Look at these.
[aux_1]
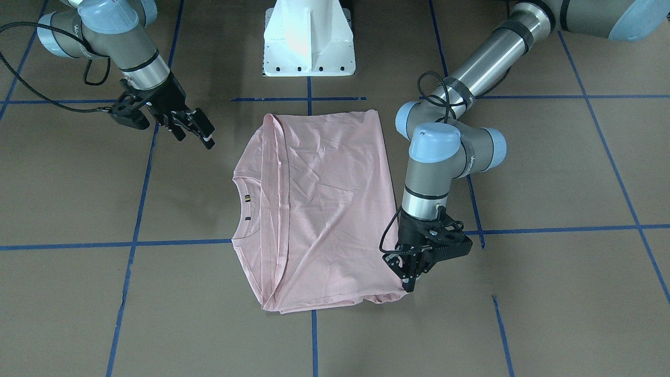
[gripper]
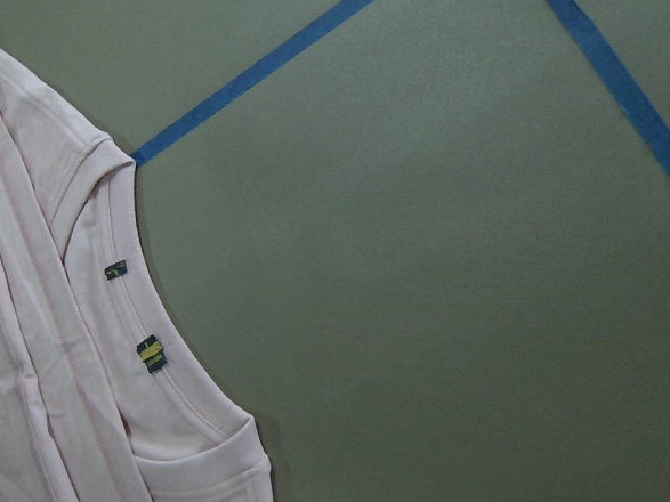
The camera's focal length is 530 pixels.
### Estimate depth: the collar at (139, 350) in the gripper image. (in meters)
Around 0.273 m

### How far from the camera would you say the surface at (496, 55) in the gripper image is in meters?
Around 0.232 m

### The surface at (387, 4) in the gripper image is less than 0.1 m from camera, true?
No

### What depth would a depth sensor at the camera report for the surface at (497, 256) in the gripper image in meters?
Around 0.223 m

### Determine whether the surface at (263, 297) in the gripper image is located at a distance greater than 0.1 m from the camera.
Yes

